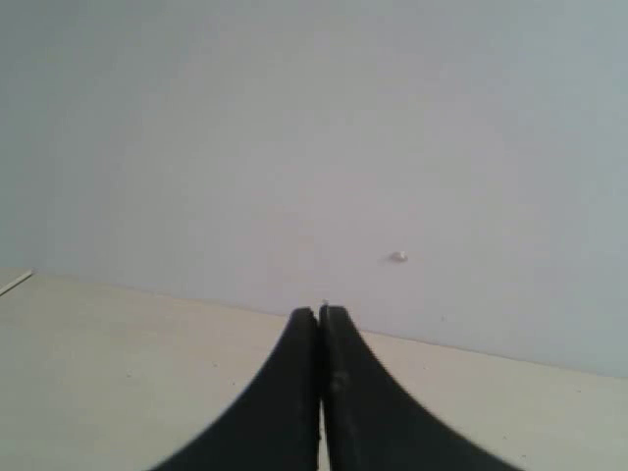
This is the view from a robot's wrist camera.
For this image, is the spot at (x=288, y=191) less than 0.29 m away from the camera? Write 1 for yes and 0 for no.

0

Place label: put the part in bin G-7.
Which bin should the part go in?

The part should go in bin G-7.

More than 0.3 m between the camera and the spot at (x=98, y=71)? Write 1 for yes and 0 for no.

1

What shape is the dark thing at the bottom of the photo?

It is narrow at the top and widens toward the bottom, like a triangle.

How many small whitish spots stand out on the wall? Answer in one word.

One

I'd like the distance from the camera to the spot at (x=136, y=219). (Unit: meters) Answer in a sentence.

The estimated depth of the spot at (x=136, y=219) from the camera is 0.654 m.

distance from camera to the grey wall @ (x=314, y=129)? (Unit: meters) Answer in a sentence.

The camera is separated from the grey wall @ (x=314, y=129) by 0.592 m.

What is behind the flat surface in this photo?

A plain, pale grey wall stands behind it.

